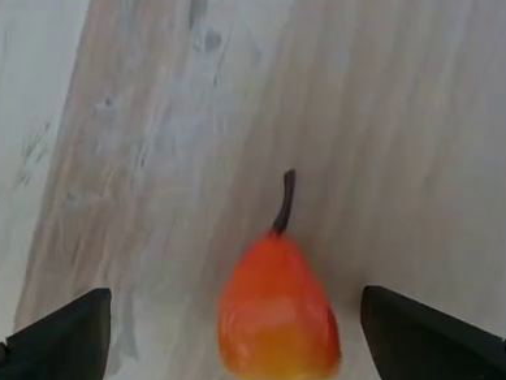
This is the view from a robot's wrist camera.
Q: how far the small orange-red fruit at pixel (276,314) from gripper fingers
[A] 1.0 cm
[B] 4.7 cm
[C] 2.2 cm
[D] 10.0 cm
A: [C]
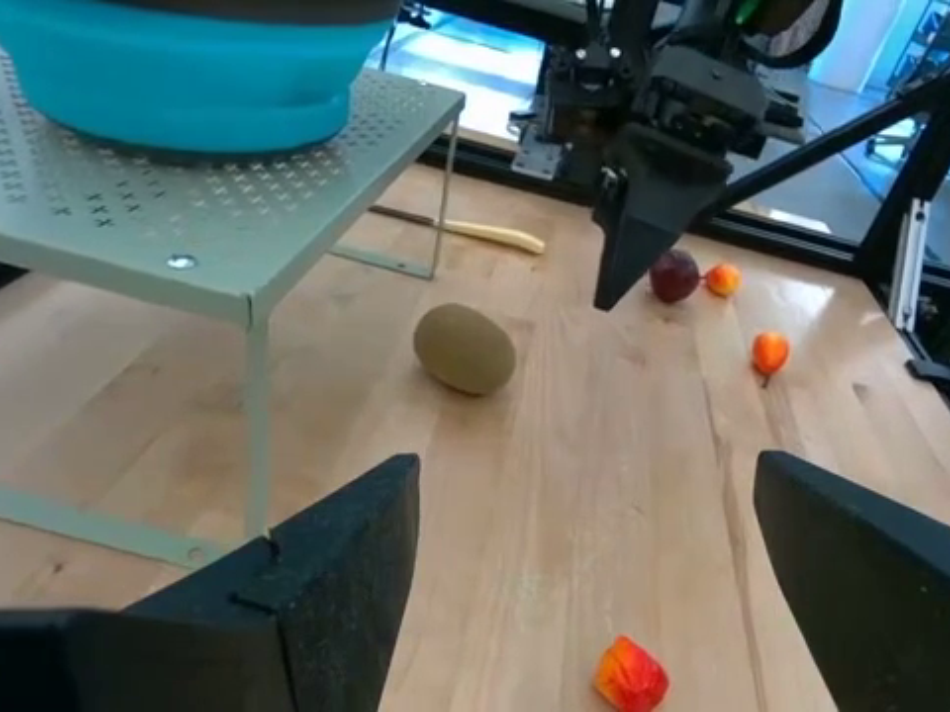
Q: how far the perforated stand at pixel (125,198) from gripper fingers
[A] 44.7 cm
[B] 31.6 cm
[C] 22.3 cm
[D] 63.3 cm
A: [C]
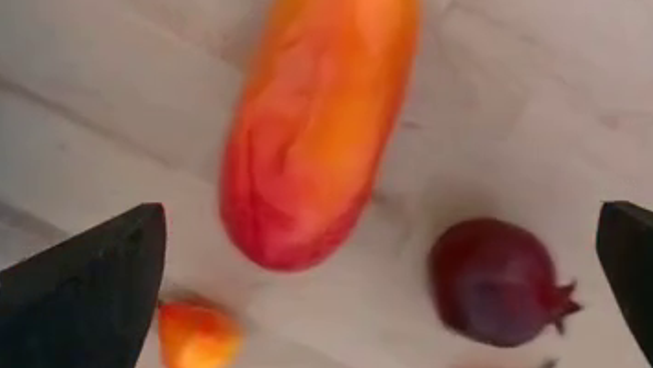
Q: how far the dark red fruit at pixel (497,282) from gripper fingers
[A] 39.4 cm
[B] 11.6 cm
[C] 72.8 cm
[D] 21.3 cm
A: [B]
